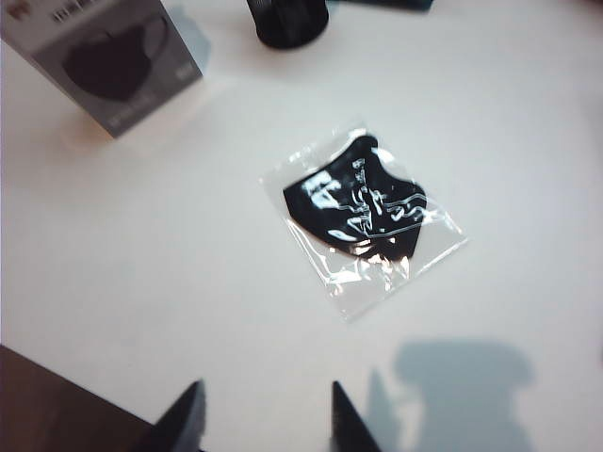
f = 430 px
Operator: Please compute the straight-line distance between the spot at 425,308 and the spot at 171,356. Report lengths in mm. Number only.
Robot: 212
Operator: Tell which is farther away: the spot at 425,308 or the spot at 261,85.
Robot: spot at 261,85
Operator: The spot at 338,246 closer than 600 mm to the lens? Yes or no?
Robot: Yes.
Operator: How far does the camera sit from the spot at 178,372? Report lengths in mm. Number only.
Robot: 353
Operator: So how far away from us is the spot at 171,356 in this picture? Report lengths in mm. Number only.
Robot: 359
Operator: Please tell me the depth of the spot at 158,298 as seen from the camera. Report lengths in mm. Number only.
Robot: 383
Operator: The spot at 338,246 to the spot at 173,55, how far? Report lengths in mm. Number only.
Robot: 264
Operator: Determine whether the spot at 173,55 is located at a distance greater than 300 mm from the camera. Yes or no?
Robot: Yes.
